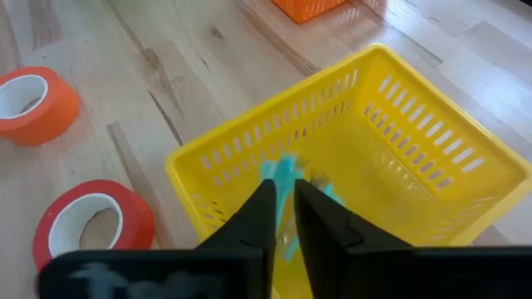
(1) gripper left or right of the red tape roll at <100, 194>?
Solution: right
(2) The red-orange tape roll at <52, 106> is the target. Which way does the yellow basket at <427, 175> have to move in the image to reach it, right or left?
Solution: left
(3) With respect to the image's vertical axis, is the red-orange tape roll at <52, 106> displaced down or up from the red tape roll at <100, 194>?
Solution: up
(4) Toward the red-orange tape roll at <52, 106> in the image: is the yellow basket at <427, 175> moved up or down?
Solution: up
